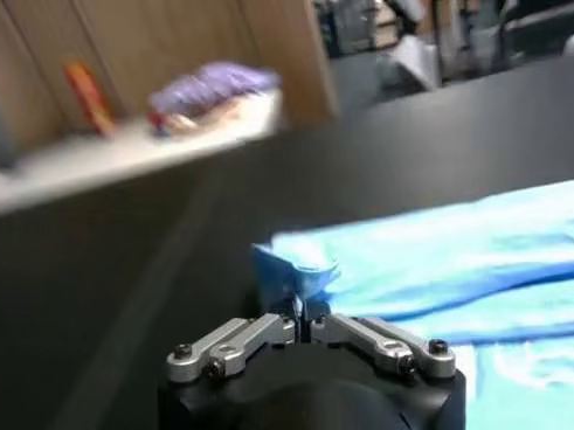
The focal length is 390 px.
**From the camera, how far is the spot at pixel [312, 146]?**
50.6 centimeters.

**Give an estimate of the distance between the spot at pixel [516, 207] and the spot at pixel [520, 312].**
The distance is about 9.0 centimeters.

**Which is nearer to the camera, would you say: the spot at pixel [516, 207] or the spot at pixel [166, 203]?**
The spot at pixel [516, 207] is closest.

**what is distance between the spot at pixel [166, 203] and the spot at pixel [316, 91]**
I get 66.1 centimeters.

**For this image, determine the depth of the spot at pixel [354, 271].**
26.6 centimeters or so.

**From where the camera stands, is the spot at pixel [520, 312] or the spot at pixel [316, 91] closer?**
The spot at pixel [520, 312], I think.

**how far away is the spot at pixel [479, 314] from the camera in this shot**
I'd say 20.6 centimeters.

